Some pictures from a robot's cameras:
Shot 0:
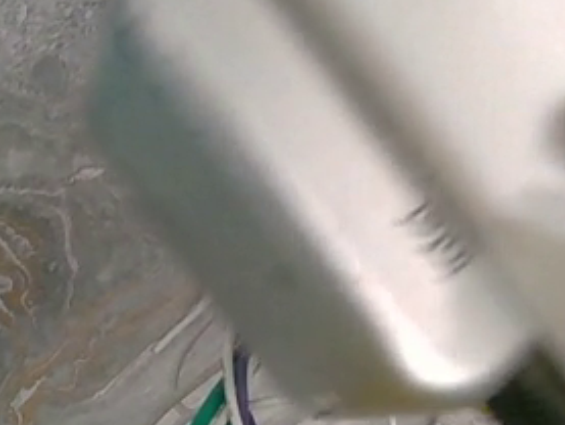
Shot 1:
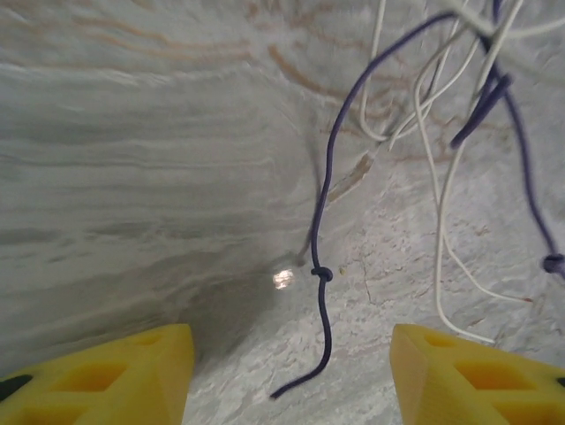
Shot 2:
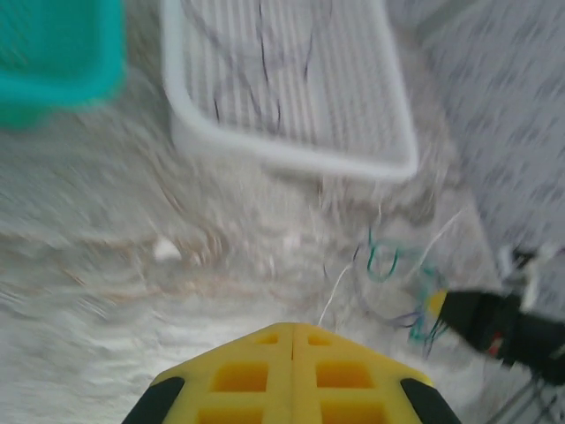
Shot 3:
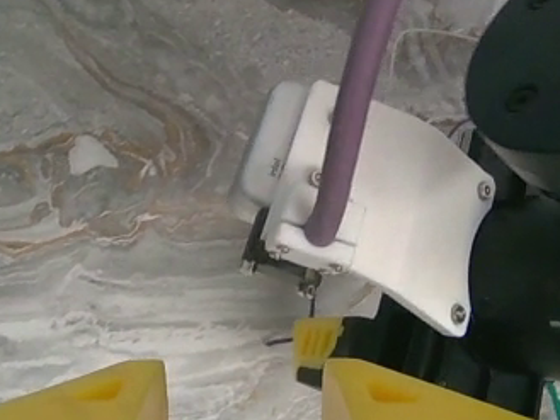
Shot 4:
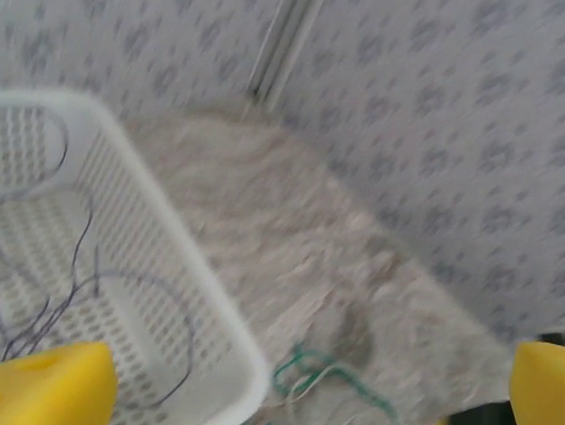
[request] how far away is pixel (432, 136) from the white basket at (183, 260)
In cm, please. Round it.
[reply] 41 cm
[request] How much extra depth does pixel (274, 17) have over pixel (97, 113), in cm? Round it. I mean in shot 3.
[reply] 6 cm
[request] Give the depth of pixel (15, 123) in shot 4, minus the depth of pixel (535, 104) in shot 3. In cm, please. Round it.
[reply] 33 cm
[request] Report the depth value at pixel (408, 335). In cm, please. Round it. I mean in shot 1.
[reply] 8 cm
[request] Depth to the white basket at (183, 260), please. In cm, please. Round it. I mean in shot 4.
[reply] 40 cm
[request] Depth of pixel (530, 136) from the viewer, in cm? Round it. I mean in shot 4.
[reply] 57 cm
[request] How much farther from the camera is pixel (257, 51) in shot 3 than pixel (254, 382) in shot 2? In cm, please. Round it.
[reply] 27 cm
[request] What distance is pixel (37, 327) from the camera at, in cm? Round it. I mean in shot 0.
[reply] 22 cm
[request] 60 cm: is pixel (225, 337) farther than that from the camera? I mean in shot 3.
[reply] Nope
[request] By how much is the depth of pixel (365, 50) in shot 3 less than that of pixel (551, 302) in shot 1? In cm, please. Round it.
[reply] 8 cm
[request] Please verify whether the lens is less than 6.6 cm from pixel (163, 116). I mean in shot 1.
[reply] Nope
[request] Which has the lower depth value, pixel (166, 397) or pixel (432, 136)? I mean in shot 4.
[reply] Pixel (166, 397)
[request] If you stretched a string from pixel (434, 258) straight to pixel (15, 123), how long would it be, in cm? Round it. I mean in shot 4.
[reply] 57 cm
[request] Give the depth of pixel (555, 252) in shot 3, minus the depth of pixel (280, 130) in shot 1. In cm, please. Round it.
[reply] 8 cm
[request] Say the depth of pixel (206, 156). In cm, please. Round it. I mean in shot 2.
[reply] 33 cm
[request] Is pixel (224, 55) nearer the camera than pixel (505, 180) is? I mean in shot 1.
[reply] Yep
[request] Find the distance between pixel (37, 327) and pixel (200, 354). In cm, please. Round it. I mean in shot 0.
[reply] 5 cm
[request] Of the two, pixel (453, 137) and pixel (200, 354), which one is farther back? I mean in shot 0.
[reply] Pixel (200, 354)
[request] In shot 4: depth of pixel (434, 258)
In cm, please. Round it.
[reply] 72 cm
